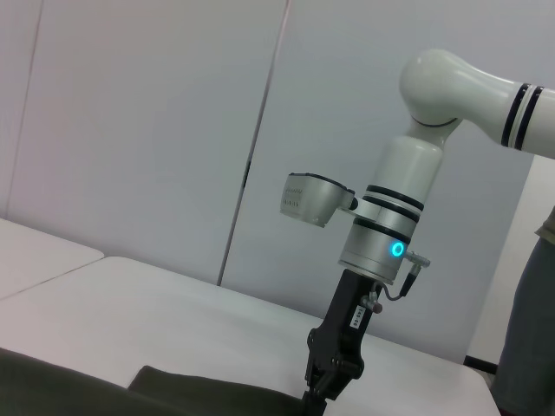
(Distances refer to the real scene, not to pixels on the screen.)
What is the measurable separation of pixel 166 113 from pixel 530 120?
53.9 centimetres

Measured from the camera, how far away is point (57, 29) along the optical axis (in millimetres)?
825

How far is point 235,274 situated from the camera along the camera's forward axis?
82.7cm

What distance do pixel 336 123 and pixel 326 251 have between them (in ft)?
0.63

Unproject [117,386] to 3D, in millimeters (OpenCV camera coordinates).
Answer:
(-130, 148, 449)

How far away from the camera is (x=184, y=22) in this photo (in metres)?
0.79

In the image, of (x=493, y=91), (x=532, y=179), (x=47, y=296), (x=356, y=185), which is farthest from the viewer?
(x=532, y=179)

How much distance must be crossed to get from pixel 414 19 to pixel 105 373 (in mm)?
597

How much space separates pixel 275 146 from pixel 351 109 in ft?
0.41

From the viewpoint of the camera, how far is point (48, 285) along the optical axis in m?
0.67

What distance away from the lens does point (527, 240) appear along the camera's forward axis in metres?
1.71

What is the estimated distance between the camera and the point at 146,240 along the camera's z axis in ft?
2.77

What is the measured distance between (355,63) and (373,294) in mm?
414

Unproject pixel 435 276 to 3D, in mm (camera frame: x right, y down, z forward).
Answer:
(240, 96, 777)

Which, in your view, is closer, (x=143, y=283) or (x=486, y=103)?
(x=486, y=103)

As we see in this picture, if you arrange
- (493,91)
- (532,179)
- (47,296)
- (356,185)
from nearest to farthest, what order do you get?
(493,91), (47,296), (356,185), (532,179)

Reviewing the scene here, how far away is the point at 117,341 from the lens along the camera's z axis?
570 mm

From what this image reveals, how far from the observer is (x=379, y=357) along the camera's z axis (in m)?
0.71

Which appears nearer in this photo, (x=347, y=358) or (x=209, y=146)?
(x=347, y=358)

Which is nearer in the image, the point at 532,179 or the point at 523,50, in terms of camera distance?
the point at 523,50

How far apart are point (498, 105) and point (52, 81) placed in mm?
674

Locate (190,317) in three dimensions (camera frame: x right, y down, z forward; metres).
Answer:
(-0.104, 0.137, 0.680)

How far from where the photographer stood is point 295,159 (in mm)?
790
